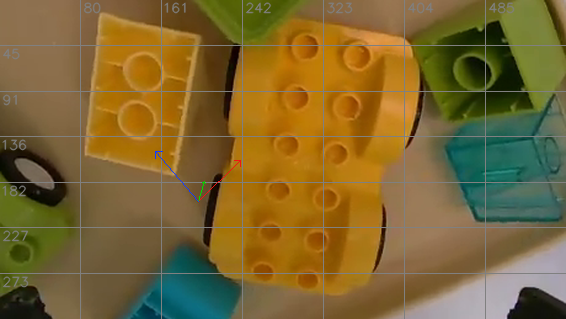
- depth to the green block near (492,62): 14.6 cm.
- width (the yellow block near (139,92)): 3.2 cm.
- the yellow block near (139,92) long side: 4.7 cm.
